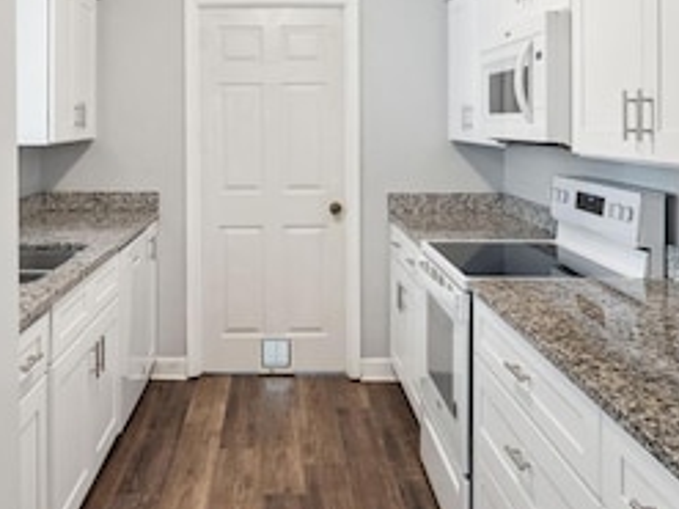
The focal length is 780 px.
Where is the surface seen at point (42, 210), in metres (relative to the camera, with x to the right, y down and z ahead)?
(-1.56, -0.24, 3.98)

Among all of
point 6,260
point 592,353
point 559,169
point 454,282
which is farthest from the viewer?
point 559,169

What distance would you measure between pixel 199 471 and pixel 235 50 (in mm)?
2128

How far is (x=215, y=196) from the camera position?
167 inches

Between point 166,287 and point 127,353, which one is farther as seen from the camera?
point 166,287

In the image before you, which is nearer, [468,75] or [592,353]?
[592,353]

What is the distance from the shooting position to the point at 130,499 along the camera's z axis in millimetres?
3014

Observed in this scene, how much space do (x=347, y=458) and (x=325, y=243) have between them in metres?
1.29

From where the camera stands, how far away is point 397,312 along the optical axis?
13.4ft

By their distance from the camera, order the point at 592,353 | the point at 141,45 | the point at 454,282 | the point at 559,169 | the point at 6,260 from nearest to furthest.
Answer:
the point at 6,260, the point at 592,353, the point at 454,282, the point at 559,169, the point at 141,45

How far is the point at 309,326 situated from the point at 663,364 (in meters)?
2.86

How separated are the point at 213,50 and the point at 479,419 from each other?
251 cm

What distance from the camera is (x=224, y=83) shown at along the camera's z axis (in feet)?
13.5

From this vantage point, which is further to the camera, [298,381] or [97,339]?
[298,381]

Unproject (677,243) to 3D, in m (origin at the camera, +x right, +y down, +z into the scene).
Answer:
(1.00, -0.05, 2.40)

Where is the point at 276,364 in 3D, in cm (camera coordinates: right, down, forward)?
(-36, 57, 439)

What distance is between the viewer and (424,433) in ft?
10.7

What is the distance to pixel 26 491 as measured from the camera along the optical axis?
2219 millimetres

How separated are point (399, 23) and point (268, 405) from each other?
2.10 m

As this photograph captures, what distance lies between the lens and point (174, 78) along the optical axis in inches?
160

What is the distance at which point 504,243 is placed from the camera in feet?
10.2

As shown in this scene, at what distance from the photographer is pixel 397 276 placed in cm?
403

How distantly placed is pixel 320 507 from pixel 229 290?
5.27 feet
